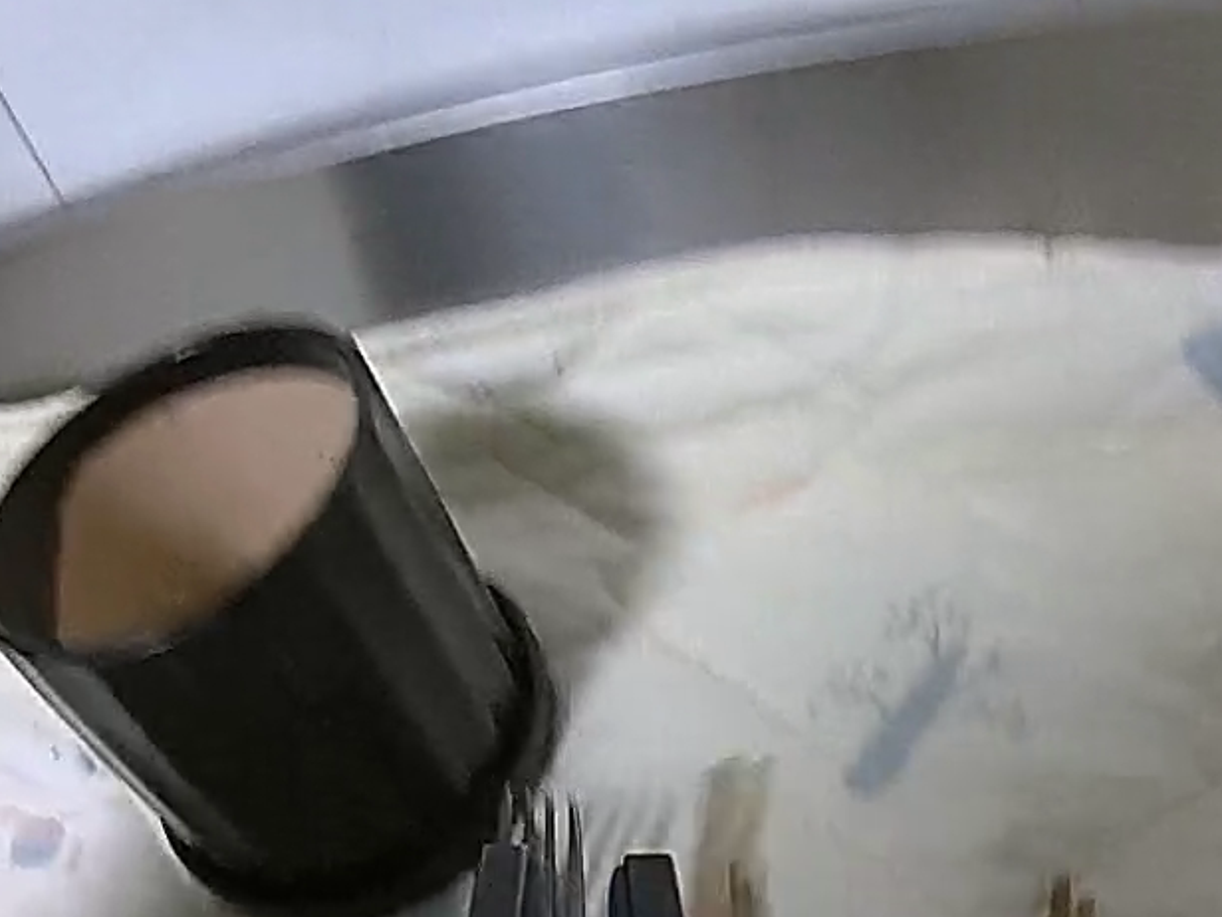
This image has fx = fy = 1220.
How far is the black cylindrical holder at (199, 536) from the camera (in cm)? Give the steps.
Physical size ≈ 15.1 cm
Edges: (108, 385), (422, 895)
Size in the image = √((422 − 108)² + (895 − 385)²) = 599 px
Distance from the camera = focal length × physical size / size in the image = 1220 × 15.1 / 599 = 30.8 cm
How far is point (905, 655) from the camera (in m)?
0.297
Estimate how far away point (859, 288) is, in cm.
32.9
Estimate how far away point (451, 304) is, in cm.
36.9
